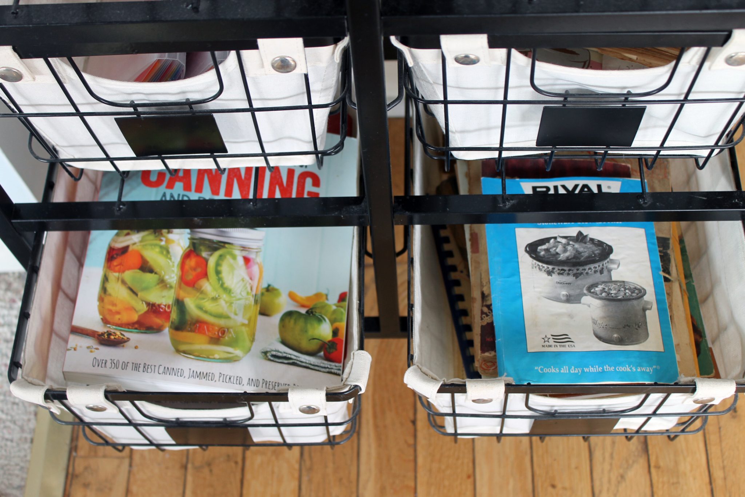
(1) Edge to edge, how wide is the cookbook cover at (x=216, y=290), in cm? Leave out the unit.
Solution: 22.5
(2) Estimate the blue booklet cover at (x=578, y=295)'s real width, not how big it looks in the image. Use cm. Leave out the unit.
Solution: 13.9
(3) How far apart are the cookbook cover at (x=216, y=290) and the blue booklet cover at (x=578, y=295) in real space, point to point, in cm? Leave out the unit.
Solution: 27.5
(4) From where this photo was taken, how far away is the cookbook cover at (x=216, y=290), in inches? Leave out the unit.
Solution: 30.9
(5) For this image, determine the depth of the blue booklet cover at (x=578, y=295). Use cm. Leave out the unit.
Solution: 75.5
